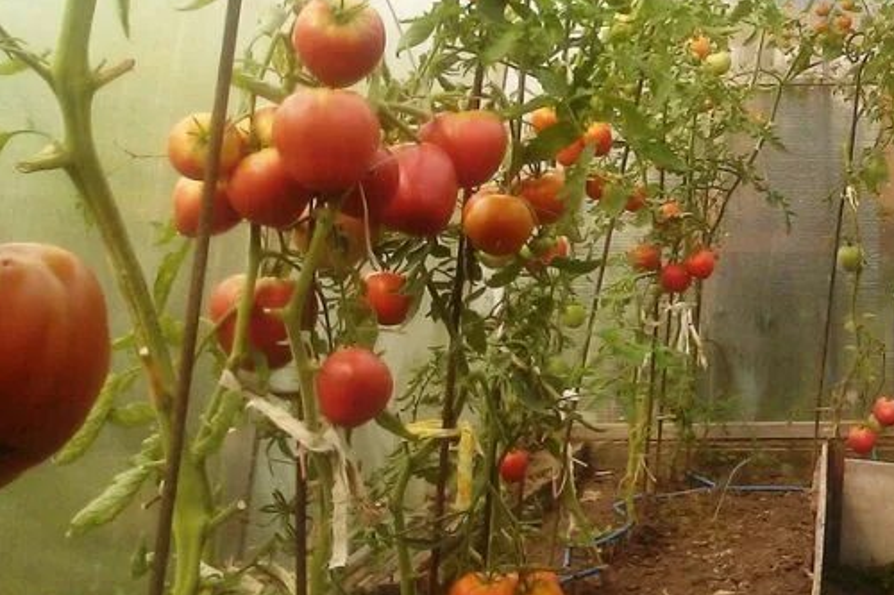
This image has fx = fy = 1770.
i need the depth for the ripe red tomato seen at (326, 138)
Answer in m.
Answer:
About 1.320 m.
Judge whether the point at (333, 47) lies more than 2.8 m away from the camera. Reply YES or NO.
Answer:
NO
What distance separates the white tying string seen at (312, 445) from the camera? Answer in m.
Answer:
Close to 1.258 m.
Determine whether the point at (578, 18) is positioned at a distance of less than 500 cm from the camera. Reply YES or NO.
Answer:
YES
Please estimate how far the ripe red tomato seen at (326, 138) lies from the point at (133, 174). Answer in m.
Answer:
Around 0.908 m.
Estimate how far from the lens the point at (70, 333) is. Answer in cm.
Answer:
I'd estimate 83.3 cm.
